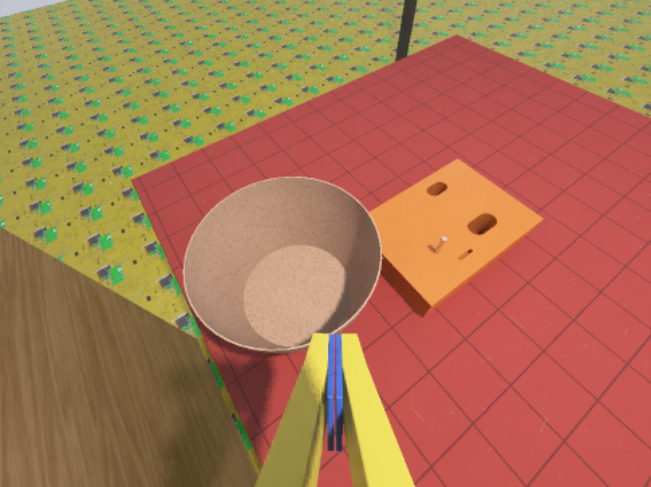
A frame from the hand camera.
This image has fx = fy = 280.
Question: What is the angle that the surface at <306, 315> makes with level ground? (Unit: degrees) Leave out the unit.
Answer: 0

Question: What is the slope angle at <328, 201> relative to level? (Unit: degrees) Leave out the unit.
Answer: 80

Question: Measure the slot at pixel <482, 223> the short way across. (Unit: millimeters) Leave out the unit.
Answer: 22

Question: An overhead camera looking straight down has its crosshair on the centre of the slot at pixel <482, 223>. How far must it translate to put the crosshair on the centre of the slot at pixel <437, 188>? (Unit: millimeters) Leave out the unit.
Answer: 74

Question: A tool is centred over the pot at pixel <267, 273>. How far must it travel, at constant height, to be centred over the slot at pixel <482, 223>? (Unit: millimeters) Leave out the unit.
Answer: 245

